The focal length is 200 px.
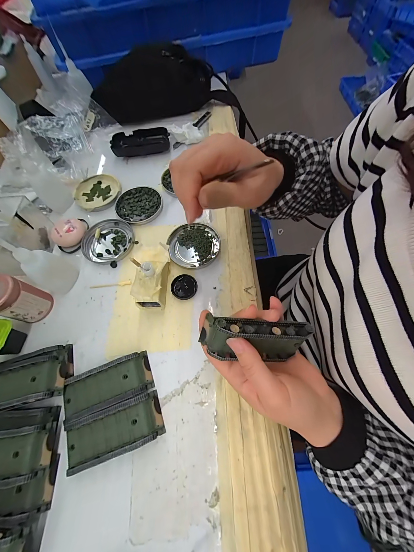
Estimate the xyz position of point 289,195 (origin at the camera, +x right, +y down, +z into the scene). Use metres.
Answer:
(0.096, -0.093, 0.238)

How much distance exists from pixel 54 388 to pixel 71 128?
47.5 cm

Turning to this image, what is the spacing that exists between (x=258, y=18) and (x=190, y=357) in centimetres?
74.0

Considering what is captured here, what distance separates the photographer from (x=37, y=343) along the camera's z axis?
0.266m

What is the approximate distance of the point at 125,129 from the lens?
0.444m

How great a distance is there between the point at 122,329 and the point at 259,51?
727mm

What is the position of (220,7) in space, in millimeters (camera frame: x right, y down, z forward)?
(28, -558, 424)

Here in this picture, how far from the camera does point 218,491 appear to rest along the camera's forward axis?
19.8 cm

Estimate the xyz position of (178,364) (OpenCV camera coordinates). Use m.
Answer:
(-0.034, 0.107, 0.246)

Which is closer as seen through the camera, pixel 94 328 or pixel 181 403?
pixel 181 403

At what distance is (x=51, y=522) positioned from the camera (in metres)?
0.194

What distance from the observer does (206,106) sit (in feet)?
1.514

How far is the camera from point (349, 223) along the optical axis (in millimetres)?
203

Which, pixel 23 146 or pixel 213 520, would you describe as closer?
pixel 213 520

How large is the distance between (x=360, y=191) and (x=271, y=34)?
55.0cm

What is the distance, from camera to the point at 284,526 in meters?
0.183

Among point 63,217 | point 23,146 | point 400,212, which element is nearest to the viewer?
point 400,212

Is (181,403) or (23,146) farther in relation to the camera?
(23,146)

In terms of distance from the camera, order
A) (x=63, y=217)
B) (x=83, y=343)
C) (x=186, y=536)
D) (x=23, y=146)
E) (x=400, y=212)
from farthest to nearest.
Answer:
1. (x=23, y=146)
2. (x=63, y=217)
3. (x=83, y=343)
4. (x=186, y=536)
5. (x=400, y=212)

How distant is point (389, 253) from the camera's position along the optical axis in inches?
6.67

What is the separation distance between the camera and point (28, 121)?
399 mm

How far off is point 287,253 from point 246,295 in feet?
1.213

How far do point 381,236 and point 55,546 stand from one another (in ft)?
1.324
